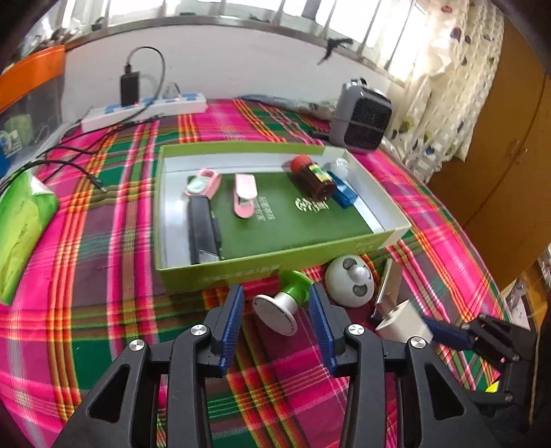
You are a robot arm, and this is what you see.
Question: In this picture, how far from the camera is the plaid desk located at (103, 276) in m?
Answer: 0.12 meters.

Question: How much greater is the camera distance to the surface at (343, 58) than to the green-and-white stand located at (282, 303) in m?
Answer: 0.31 meters.

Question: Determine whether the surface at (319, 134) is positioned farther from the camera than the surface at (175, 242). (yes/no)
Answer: Yes.

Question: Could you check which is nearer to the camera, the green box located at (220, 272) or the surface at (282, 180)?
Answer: The green box located at (220, 272).

